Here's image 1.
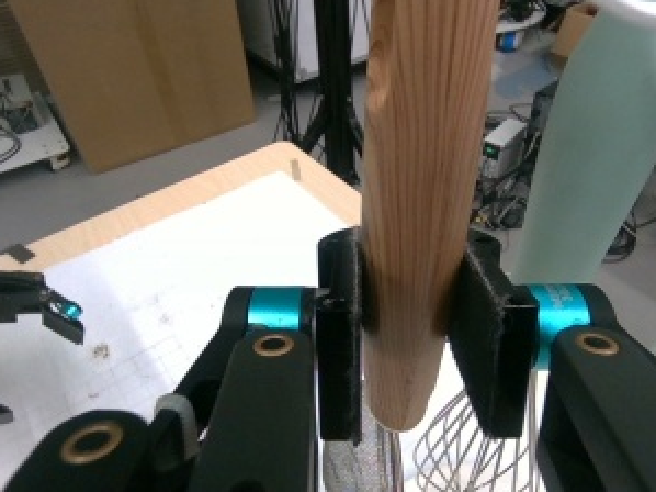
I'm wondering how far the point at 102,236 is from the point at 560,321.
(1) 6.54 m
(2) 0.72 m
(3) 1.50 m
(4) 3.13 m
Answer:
2
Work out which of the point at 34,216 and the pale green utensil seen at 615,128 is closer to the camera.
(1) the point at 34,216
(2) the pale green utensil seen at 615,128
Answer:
2
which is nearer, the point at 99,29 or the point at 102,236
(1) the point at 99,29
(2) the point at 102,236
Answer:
2
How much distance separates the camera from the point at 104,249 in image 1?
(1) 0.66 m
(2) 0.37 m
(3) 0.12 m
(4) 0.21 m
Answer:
1
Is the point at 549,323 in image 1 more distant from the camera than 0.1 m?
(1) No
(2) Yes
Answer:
1
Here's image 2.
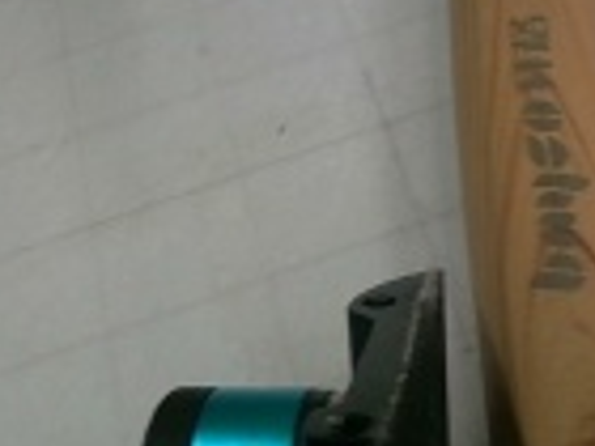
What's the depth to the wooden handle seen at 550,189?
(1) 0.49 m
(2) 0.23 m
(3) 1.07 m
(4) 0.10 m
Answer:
4
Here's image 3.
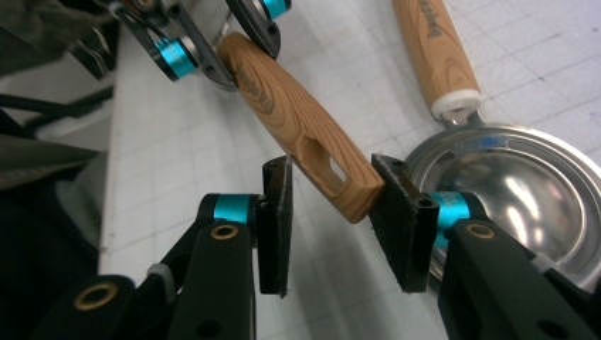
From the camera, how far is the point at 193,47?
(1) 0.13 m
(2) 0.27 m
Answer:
1
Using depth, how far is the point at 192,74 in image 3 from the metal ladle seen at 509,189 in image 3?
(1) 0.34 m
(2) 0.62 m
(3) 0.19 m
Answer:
3
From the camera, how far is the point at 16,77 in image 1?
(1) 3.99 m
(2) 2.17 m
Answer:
2
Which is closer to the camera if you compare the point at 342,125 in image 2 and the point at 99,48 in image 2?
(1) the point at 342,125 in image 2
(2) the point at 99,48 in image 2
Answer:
1
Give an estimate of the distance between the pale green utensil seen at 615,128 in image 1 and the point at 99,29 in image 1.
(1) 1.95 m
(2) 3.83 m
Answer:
1
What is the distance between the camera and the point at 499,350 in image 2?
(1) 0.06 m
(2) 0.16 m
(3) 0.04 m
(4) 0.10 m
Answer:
4
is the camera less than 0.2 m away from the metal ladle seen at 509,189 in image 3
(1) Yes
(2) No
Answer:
1
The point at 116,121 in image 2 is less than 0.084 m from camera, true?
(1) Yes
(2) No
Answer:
2
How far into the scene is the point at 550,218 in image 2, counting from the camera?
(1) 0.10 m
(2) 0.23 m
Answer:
1
